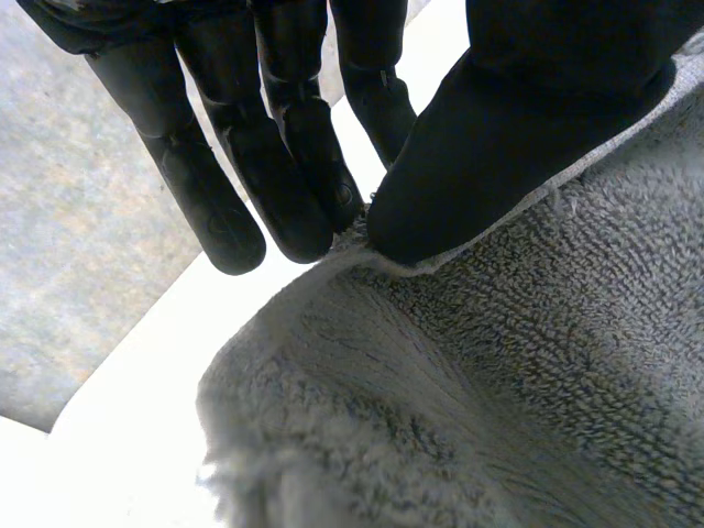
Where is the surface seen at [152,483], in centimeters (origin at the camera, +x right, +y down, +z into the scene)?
(-17.1, 18.4, 36.5)

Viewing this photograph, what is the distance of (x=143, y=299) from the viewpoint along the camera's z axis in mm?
617

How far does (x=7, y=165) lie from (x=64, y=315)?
0.197m

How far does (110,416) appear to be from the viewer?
49.5 cm

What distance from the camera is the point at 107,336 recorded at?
606 millimetres

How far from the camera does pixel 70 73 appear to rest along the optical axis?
0.502 metres

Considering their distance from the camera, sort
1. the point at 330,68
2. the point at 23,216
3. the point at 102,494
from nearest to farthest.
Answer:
the point at 102,494 < the point at 23,216 < the point at 330,68

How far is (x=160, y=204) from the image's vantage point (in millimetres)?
591

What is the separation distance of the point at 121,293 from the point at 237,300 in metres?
0.231

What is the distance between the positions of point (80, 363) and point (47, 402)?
66mm

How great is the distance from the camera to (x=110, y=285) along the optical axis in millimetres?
590

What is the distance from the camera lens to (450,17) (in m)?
0.604

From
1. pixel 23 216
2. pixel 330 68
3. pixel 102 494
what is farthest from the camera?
pixel 330 68

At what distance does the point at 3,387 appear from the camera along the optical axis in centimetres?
55.9

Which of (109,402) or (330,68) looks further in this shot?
(330,68)

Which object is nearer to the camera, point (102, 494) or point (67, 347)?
point (102, 494)

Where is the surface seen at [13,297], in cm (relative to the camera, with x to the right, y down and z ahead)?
(-42.5, 3.8, 53.6)

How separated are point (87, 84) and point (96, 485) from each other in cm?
45.0

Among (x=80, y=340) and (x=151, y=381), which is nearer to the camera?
(x=151, y=381)

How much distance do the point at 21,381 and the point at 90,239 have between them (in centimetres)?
21.1

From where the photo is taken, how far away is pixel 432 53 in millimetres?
557

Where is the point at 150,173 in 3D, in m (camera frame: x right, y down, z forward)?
(-0.271, -0.126, 0.574)

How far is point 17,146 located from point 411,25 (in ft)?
1.900
